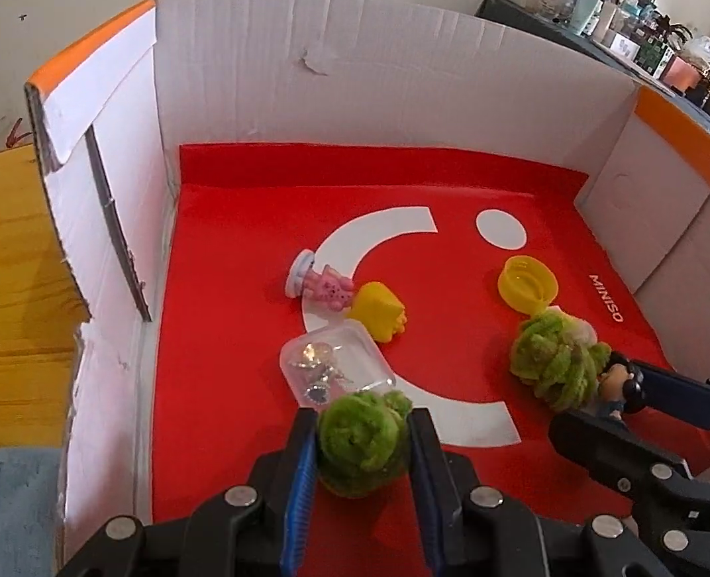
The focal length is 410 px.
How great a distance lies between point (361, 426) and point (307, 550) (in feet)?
0.151

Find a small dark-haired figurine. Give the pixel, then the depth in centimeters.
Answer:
(614, 382), 13.9 centimeters

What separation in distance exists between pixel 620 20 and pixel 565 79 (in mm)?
1184

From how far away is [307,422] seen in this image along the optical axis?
0.355 feet

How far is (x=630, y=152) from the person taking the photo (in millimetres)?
209

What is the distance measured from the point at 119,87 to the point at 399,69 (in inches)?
5.16

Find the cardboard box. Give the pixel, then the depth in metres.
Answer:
(395, 51), 0.175 metres

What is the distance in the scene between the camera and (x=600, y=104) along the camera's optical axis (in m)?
0.201

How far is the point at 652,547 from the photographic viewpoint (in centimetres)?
6.3

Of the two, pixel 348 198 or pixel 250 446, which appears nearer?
pixel 250 446

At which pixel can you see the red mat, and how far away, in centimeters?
[243,230], 19.2 centimeters

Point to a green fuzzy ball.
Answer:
[362,443]

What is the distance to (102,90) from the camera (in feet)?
0.299

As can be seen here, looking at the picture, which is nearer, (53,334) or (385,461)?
(385,461)

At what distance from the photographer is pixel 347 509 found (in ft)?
0.380

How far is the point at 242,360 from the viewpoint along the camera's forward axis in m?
0.148

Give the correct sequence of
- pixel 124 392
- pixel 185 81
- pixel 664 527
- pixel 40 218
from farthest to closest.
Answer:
1. pixel 40 218
2. pixel 185 81
3. pixel 124 392
4. pixel 664 527

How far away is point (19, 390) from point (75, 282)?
3.47 inches

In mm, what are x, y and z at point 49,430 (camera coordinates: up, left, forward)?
(-53, 122, 120)

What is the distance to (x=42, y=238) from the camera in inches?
7.13

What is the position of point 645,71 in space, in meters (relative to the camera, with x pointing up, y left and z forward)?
(0.644, -0.820, 0.820)
